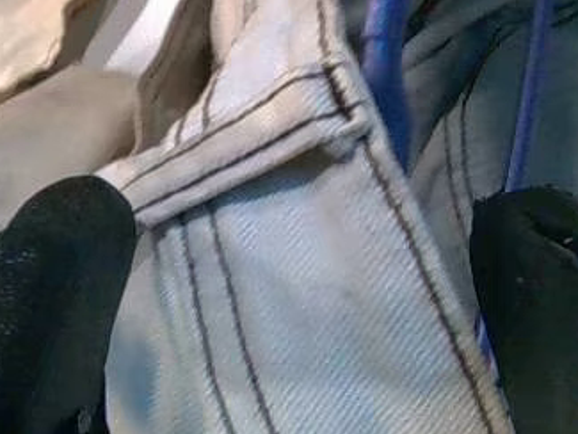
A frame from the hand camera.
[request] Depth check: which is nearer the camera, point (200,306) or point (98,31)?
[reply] Point (200,306).
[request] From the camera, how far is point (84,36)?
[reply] About 39.0 centimetres.
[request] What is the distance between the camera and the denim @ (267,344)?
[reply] Around 11.0 centimetres.
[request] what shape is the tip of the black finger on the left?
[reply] rounded
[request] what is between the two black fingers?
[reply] light, faded denim fabric
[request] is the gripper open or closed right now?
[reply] the gripper is open, with its two black fingers apart.
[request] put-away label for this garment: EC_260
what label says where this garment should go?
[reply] the garment should go to the spot labelled EC_260.
